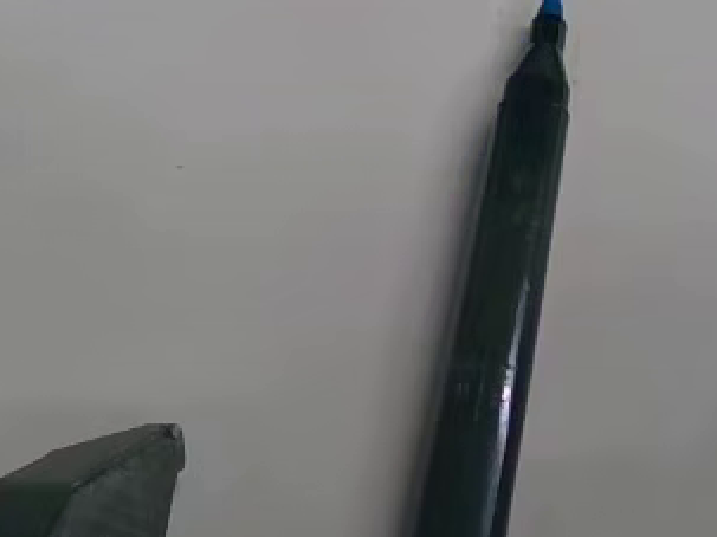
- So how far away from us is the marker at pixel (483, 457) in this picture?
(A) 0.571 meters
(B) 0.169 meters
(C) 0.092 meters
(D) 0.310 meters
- C
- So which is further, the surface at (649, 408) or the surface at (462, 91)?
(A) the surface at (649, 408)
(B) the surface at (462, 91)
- B
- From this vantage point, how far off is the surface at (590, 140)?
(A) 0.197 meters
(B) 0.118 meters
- B
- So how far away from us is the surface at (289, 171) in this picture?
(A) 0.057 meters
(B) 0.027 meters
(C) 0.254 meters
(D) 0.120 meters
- D
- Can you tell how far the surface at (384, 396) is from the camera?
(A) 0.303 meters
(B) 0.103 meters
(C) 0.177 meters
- B
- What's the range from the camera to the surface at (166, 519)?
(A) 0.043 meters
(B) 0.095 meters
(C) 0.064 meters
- B
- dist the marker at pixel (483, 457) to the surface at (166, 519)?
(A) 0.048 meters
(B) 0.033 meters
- B
